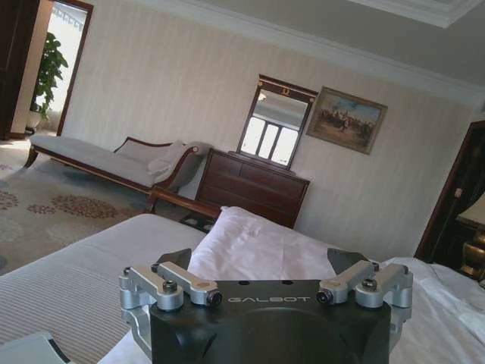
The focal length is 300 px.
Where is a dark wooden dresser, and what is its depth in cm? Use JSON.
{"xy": [267, 191], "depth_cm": 327.5}
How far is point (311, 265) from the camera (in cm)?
126.3
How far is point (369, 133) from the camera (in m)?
3.547
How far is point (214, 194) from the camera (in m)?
3.337
